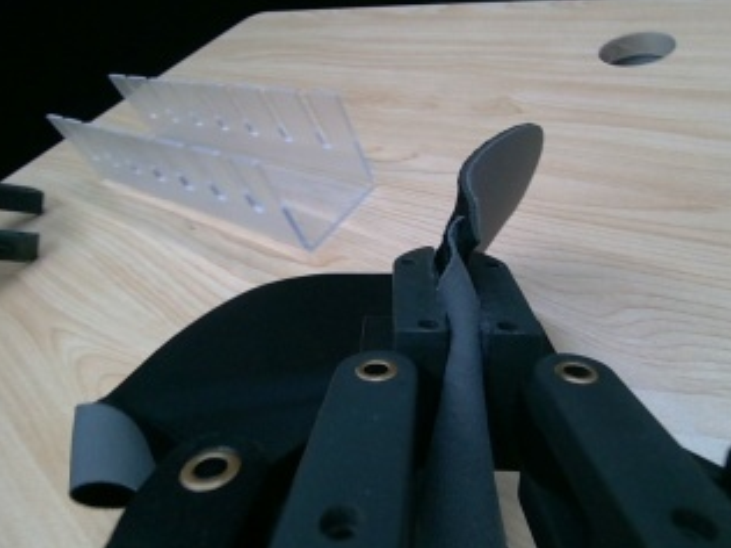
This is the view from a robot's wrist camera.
Guess how far the spot at pixel (x=321, y=110) is from the lens. Answer in a sentence. It's about 30.4 centimetres away.
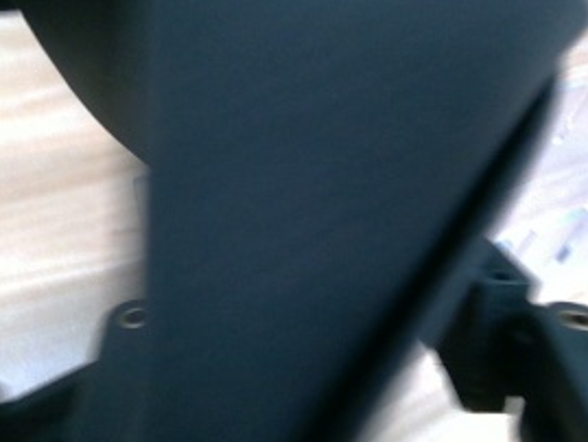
Guess how far the spot at pixel (x=53, y=305) is from the lens. Answer in a sentence. It's about 23.2 centimetres away.
